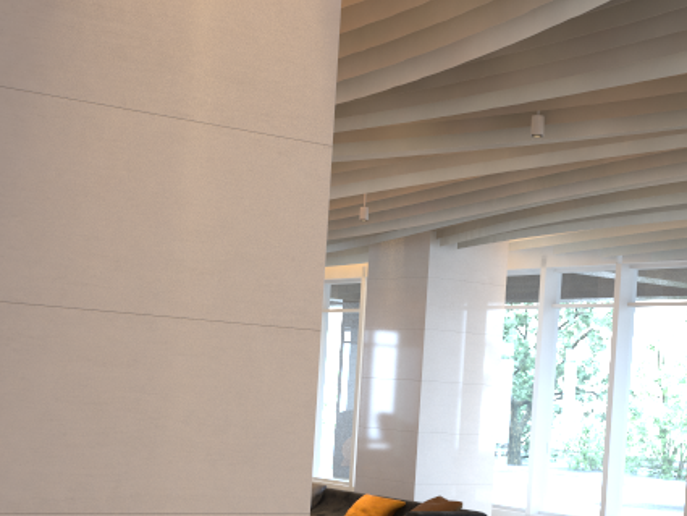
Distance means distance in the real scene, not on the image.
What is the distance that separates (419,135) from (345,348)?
12.8 metres

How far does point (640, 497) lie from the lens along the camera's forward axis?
696 inches

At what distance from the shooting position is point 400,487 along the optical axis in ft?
56.9

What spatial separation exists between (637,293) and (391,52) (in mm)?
10348

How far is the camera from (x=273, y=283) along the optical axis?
477cm

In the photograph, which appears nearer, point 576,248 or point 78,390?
point 78,390

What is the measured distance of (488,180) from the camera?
1358 centimetres

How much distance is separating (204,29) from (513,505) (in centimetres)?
1569

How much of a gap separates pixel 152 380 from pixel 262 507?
1.93 feet

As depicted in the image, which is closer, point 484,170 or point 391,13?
point 391,13

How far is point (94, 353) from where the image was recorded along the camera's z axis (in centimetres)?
439

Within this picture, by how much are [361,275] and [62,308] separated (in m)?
18.4

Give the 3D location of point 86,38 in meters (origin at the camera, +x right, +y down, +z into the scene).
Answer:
(-0.78, -0.66, 4.43)

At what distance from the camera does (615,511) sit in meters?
17.9

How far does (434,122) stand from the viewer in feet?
35.0

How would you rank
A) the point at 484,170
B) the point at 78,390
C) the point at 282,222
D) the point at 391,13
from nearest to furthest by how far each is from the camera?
the point at 78,390 < the point at 282,222 < the point at 391,13 < the point at 484,170

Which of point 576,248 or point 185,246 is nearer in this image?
point 185,246

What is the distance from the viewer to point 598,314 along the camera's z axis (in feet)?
61.2

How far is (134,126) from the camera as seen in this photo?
14.8 feet

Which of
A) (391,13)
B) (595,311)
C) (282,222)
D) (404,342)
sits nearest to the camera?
(282,222)

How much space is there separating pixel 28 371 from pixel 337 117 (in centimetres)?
617

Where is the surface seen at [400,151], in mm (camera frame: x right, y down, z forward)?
(423, -788, 10908)

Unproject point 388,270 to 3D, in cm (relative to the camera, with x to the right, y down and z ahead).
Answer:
(56, 17, 1801)
